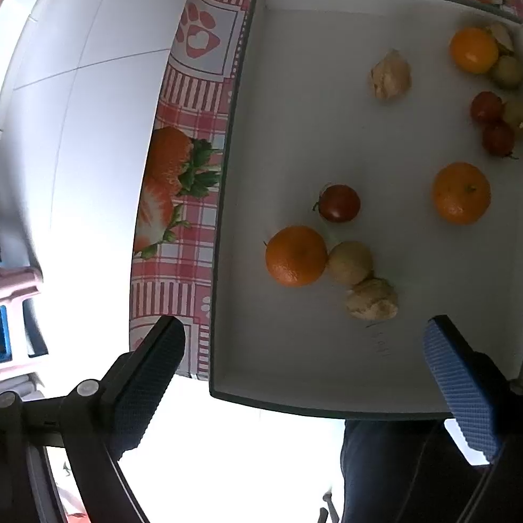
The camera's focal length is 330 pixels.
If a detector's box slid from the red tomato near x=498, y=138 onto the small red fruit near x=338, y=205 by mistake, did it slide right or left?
left
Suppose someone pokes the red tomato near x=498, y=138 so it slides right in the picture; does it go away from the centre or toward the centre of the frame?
away from the centre
